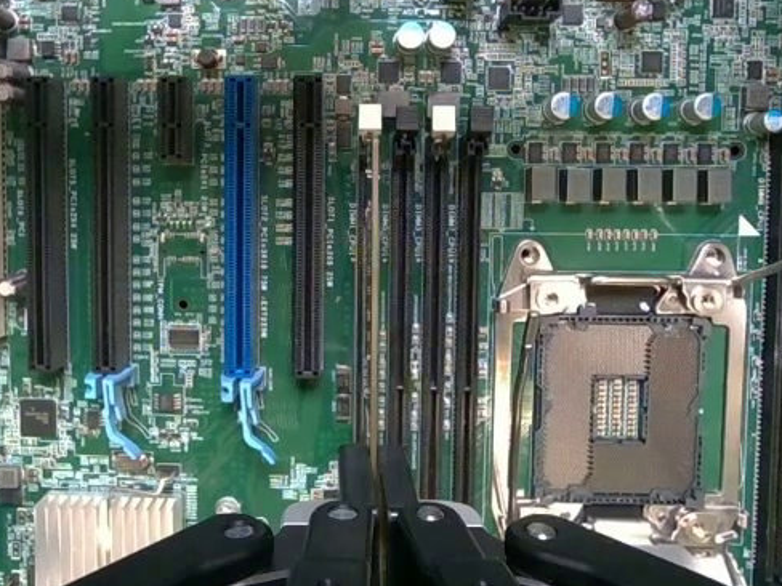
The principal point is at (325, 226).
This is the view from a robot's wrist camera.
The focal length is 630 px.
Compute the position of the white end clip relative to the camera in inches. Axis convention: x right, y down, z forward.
(0.5, -1.2, 7.0)
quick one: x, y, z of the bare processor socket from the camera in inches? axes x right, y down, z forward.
(3.5, 2.1, 7.7)
